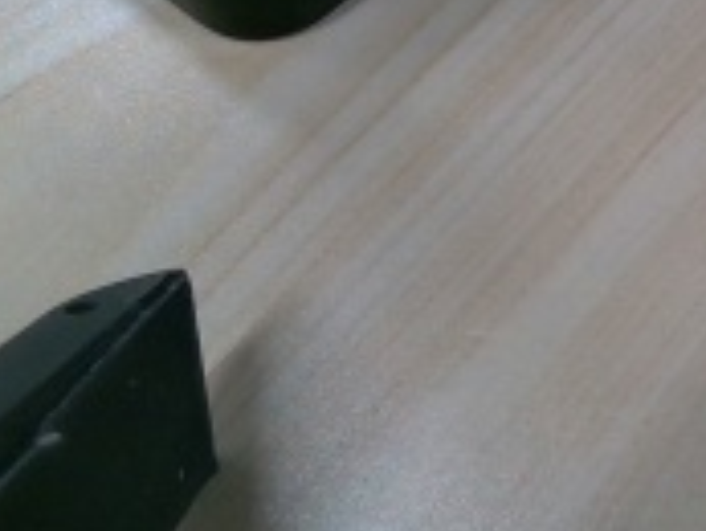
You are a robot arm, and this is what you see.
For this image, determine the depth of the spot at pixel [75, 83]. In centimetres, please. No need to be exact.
Approximately 13 cm.
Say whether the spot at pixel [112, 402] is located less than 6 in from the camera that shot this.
Yes.
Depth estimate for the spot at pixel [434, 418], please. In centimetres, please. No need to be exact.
Approximately 10 cm.
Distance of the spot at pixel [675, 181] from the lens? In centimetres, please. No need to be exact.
Approximately 11 cm.
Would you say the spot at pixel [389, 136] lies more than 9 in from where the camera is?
No.
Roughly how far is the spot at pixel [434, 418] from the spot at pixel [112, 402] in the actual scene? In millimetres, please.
Approximately 37 mm.
